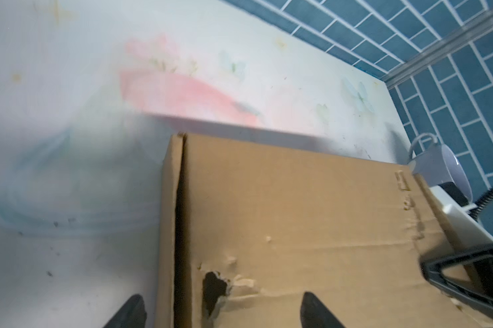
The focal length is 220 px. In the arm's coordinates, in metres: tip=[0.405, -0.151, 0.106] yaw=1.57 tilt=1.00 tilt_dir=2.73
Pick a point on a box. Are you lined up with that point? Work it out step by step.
Box: pixel (280, 223)
Going straight down, the gripper lands at: (178, 298)
Gap right in the image ≈ 0.070 m
Gap up in the image ≈ 0.044 m
Image right, in the arm's axes = (cos(yaw), sin(yaw)) = (cos(1.57), sin(1.57)) = (0.001, 1.000)
Image up, in the arm's axes = (-sin(yaw), cos(yaw)) = (-1.000, 0.001)
Move = gap right * image right + gap up * image up = 0.070 * (0.001, 1.000) + 0.044 * (-1.000, 0.001) = (-0.044, 0.070) m
Target = tip + move = (0.405, -0.151) + (-0.044, 0.070) = (0.361, -0.081) m
Length of the move = sqrt((-0.044)^2 + 0.070^2) = 0.083 m
Lined up (within 0.02 m)? 0.083 >= 0.02, so no
